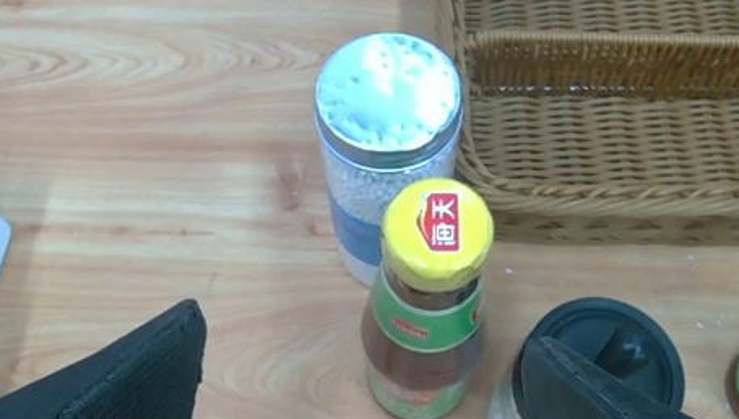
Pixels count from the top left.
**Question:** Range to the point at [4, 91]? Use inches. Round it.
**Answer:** Roughly 18in

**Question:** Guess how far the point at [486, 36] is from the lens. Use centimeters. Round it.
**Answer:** Roughly 39cm

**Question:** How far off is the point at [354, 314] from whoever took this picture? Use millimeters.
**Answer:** Roughly 391mm

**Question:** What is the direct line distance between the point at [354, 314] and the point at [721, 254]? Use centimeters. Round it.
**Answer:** Roughly 21cm

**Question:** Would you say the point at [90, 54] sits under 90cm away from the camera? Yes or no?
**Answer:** Yes

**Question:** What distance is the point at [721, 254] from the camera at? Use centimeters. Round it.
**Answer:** Roughly 40cm

